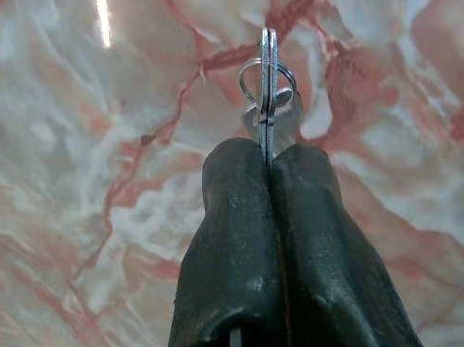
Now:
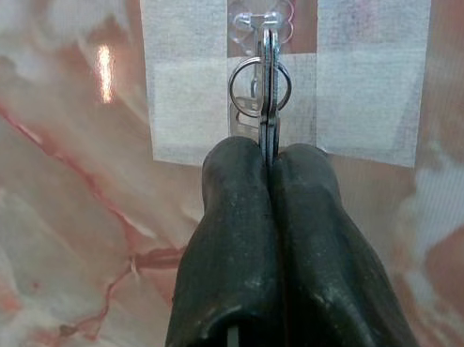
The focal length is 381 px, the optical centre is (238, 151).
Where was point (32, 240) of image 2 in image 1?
[121, 71]
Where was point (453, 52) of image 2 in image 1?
out of view
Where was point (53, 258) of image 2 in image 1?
[137, 83]
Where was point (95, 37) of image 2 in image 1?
out of view
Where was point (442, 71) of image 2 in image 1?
out of view
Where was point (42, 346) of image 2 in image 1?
[126, 161]
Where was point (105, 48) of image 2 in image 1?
out of view
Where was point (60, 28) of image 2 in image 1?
out of view
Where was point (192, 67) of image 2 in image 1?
out of view
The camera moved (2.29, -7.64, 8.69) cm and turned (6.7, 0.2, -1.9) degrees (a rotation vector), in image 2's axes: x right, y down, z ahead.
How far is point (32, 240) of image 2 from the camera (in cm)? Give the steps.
In image 1: (121, 71)
Lens distortion: small
Corrected for the turn = (121, 71) rotated by (-6.7, -0.2, 1.9) degrees = (124, 113)
Shift in y = 113 - 240 = -127 px
Pixels from centre = 113 - 151 = -38 px
Depth = (focal length × move down - pixels from centre × move ahead) / shift = (381 × (-7.64) - (-38) × 8.69) / (-127) = (-2910.84 - (-330.22)) / (-127) = -2580.62 / (-127) = 20.3 cm
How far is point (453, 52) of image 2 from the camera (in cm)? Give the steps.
In image 1: out of view, so can't triangulate
Depth ≈ 11.6 cm
